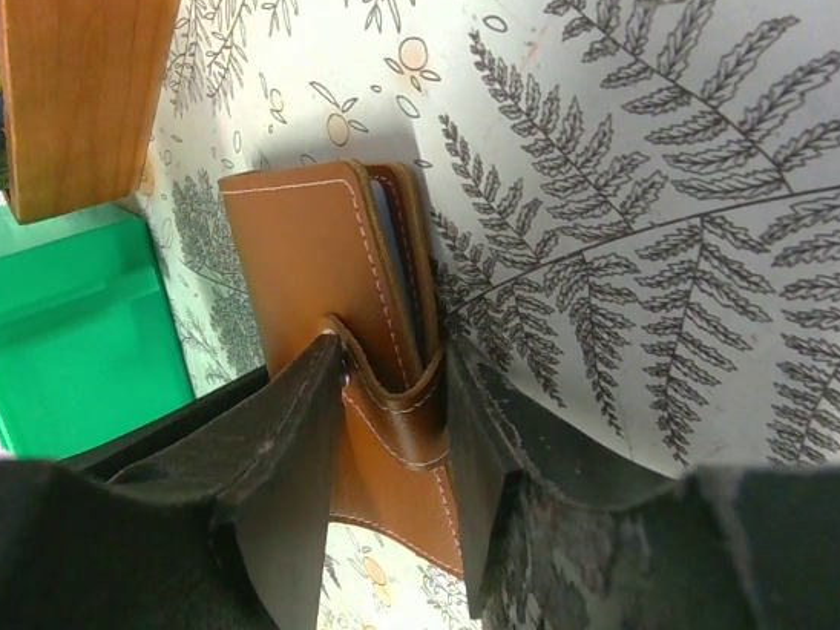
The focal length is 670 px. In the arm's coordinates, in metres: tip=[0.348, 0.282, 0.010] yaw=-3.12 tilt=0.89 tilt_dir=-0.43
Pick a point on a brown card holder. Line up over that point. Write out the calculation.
Brown card holder: at (321, 269)
Where the gripper would land: (393, 351)
Gap right in the picture ~ -0.022 m
Gap up in the picture ~ 0.013 m
Picture right, in the arm's axes = (cos(yaw), sin(yaw)) = (cos(-3.12), sin(-3.12)) = (-1.000, -0.022)
Picture up, in the arm's axes = (-sin(yaw), cos(yaw)) = (0.022, -1.000)
Move = gap right * picture right + gap up * picture up = -0.022 * (-1.000, -0.022) + 0.013 * (0.022, -1.000) = (0.022, -0.013) m
Goal = tip + move = (0.348, 0.282) + (0.022, -0.013) = (0.370, 0.269) m
Distance to move = sqrt(0.022**2 + (-0.013)**2) = 0.026 m
Lined up already (within 0.02 m)? 0.026 >= 0.02, so no
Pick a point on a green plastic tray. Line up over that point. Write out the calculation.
Green plastic tray: at (49, 292)
Where the gripper would land: (393, 351)
Gap right in the picture ~ -0.168 m
Gap up in the picture ~ -0.047 m (measured in the arm's xy plane; from this camera angle, the point appears above the landing spot)
Picture right, in the arm's axes = (cos(yaw), sin(yaw)) = (cos(-3.12), sin(-3.12)) = (-1.000, -0.022)
Picture up, in the arm's axes = (-sin(yaw), cos(yaw)) = (0.022, -1.000)
Move = gap right * picture right + gap up * picture up = -0.168 * (-1.000, -0.022) + (-0.047) * (0.022, -1.000) = (0.167, 0.051) m
Goal = tip + move = (0.348, 0.282) + (0.167, 0.051) = (0.515, 0.333) m
Distance to move = sqrt(0.167**2 + 0.051**2) = 0.175 m
Lined up already (within 0.02 m)? 0.175 >= 0.02, so no
